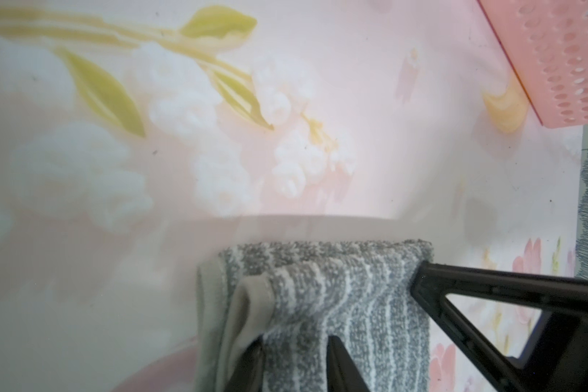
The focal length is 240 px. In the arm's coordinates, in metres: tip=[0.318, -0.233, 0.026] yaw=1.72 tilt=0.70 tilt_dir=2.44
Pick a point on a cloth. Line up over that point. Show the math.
Cloth: pixel (301, 292)
Spot straight below the gripper: (292, 346)
Offset right in the picture ≈ -0.001 m
Offset up in the picture ≈ 0.022 m
Picture right, in the arm's axes = (cos(yaw), sin(yaw)) = (cos(1.72), sin(1.72)) = (-0.149, 0.989)
Picture up, in the arm's axes = (-sin(yaw), cos(yaw)) = (-0.989, -0.149)
Move = offset right × picture right + offset up × picture up = -0.001 × (-0.149, 0.989) + 0.022 × (-0.989, -0.149) = (-0.022, -0.004) m
Target = tip + move = (0.318, -0.233) + (-0.022, -0.004) = (0.296, -0.237) m
Distance to move = √((-0.022)² + (-0.004)²) = 0.022 m
Lined up before moving (within 0.02 m)? 0.022 ≥ 0.02, so no
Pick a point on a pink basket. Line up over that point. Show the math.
Pink basket: pixel (574, 44)
Spot straight below the gripper: (292, 346)
Offset right in the picture ≈ 0.253 m
Offset up in the picture ≈ 0.175 m
Picture right, in the arm's axes = (cos(yaw), sin(yaw)) = (cos(1.72), sin(1.72)) = (-0.149, 0.989)
Picture up, in the arm's axes = (-sin(yaw), cos(yaw)) = (-0.989, -0.149)
Move = offset right × picture right + offset up × picture up = 0.253 × (-0.149, 0.989) + 0.175 × (-0.989, -0.149) = (-0.211, 0.224) m
Target = tip + move = (0.318, -0.233) + (-0.211, 0.224) = (0.107, -0.009) m
Distance to move = √((-0.211)² + 0.224²) = 0.308 m
Lined up before moving (within 0.02 m)? 0.308 ≥ 0.02, so no
